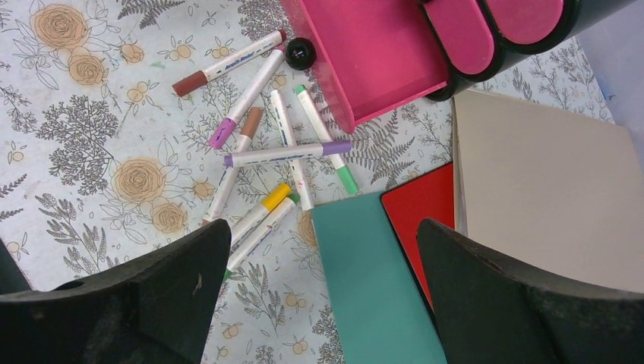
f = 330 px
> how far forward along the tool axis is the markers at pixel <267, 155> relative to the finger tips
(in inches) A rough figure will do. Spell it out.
Five inches.
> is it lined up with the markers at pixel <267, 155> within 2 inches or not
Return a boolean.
False
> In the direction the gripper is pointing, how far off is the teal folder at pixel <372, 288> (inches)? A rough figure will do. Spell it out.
Two inches.
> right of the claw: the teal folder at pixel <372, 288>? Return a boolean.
True
